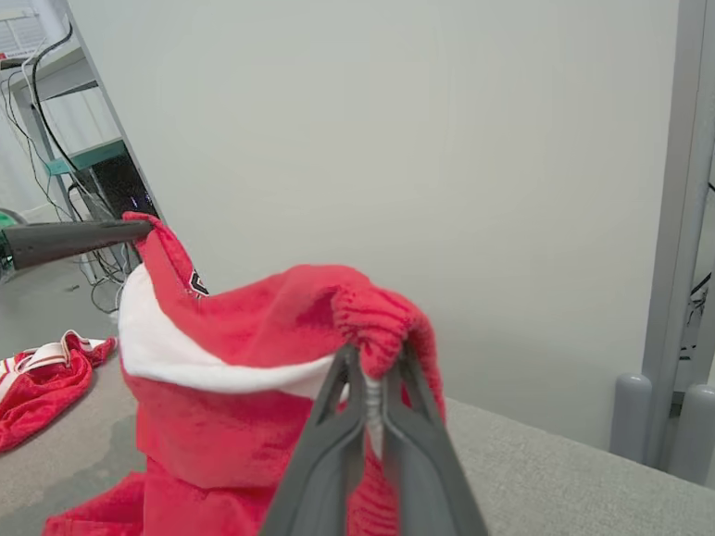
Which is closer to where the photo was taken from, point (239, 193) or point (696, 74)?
point (696, 74)
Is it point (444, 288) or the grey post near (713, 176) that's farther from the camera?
point (444, 288)
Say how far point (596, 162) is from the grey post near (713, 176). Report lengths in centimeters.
9.3 cm
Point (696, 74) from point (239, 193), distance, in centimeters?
66.0 cm
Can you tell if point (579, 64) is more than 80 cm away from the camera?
no
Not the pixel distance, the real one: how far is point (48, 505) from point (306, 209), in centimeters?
50.1 cm
